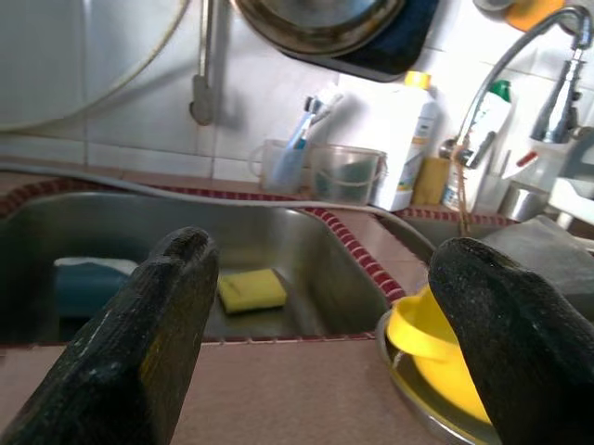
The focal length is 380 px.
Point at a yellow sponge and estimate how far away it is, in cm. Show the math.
Pixel: (256, 289)
Edges: (220, 295), (281, 286)
Size in pixels = √((281 − 220)² + (295 − 286)²) = 62 px
Actual size ≈ 9.6 cm
Depth = focal length × actual size / size in pixels = 380 × 9.6 / 62 = 58.8 cm
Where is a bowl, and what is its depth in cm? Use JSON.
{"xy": [436, 343], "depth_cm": 21.4}
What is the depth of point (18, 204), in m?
0.432
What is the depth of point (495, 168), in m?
0.709
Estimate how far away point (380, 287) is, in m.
0.405
